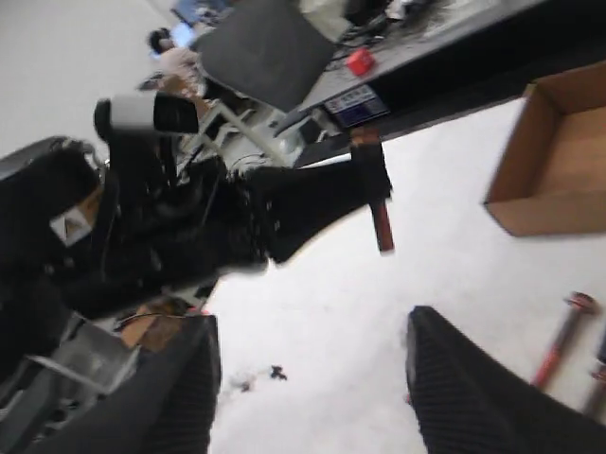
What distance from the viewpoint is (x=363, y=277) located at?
0.533 meters

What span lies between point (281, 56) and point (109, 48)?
1.940m

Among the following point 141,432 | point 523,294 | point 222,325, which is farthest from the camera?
point 523,294

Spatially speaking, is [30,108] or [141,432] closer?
[141,432]

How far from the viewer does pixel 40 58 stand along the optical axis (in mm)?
2860

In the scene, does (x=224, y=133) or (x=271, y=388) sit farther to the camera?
(x=224, y=133)

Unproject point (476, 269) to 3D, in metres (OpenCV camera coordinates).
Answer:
(0.155, 0.056, 0.423)

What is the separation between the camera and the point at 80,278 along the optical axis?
0.275 metres

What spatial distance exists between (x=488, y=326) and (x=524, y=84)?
12.67 inches

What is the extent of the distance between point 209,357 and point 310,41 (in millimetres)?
1620

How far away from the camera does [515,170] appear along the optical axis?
1.390 feet

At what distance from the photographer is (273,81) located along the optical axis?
1.539 metres

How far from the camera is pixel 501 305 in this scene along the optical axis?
38.2 cm

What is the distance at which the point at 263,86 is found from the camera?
1.524m

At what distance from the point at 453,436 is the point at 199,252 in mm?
210

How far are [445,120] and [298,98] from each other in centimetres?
101.7

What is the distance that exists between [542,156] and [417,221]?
144mm

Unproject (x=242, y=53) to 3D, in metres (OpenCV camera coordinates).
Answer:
(-0.200, -0.488, 1.483)

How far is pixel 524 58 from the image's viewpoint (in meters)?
0.586

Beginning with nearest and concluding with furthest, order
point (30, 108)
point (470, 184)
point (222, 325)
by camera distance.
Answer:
point (222, 325), point (470, 184), point (30, 108)

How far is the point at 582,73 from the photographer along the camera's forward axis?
1.384ft

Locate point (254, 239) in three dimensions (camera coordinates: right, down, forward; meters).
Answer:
(-0.030, 0.019, 0.269)

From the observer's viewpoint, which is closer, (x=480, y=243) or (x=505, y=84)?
(x=480, y=243)
